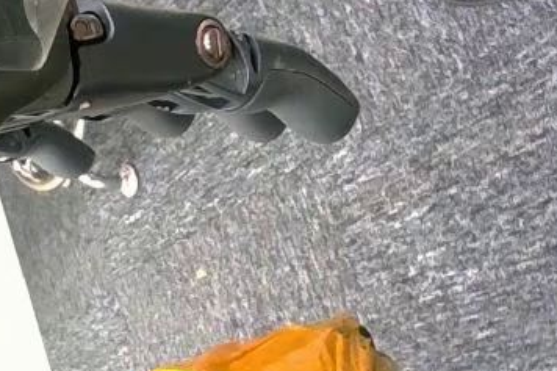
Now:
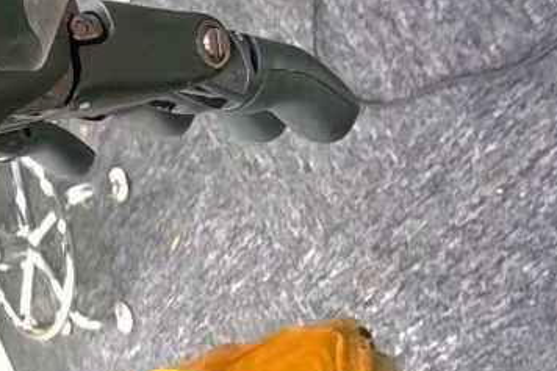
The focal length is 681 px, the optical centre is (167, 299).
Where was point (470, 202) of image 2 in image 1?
[531, 132]
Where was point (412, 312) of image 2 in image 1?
[436, 236]
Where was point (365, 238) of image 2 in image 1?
[405, 148]
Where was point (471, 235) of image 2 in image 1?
[523, 168]
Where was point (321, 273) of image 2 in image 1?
[348, 176]
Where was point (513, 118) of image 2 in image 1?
out of view
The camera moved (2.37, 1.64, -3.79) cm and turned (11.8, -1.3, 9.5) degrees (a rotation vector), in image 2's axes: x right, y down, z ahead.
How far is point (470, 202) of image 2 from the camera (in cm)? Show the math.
Same point in image 1: (531, 132)
Lens distortion: small
Corrected for the turn = (531, 132) rotated by (-11.8, 1.3, -9.5) degrees = (517, 217)
Disparity in x = 517 - 470 = 47 px
Pixels from centre = 517 - 167 = 350 px
Depth = (focal length * move right - pixels from centre * move ahead) / disparity = (681 * 2.37 - 350 * (-3.79)) / 47 = (1613.97 - (-1326.5)) / 47 = 2940.47 / 47 = 62.6 cm
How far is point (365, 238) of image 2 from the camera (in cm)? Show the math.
Same point in image 1: (405, 148)
Lens distortion: small
Corrected for the turn = (405, 148) rotated by (-11.8, 1.3, -9.5) degrees = (399, 252)
Disparity in x = 399 - 365 = 34 px
Pixels from centre = 399 - 167 = 232 px
Depth = (focal length * move right - pixels from centre * move ahead) / disparity = (681 * 2.37 - 232 * (-3.79)) / 34 = (1613.97 - (-879.28)) / 34 = 2493.25 / 34 = 73.3 cm
